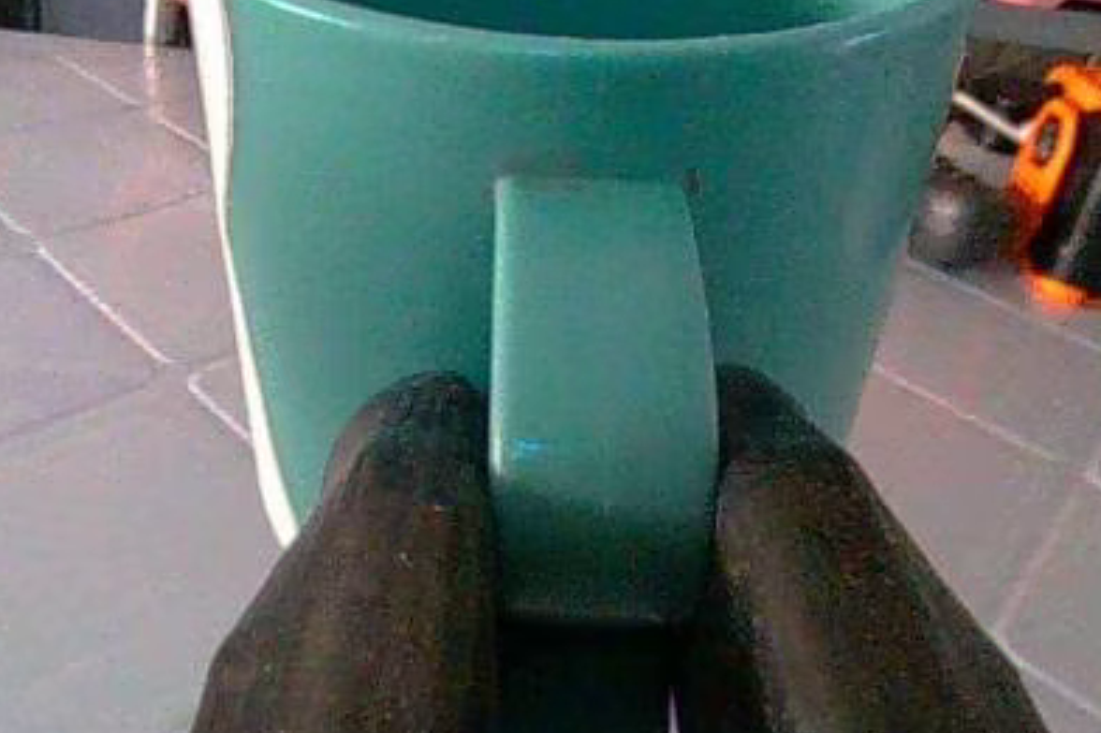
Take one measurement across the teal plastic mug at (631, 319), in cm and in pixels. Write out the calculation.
Real size ≈ 7.0 cm
Edges: (245, 369), (888, 287)
Size in the image = √((888 − 245)² + (369 − 287)²) = 648 px
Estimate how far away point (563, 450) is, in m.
0.072
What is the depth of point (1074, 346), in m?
0.446
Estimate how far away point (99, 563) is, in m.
0.264
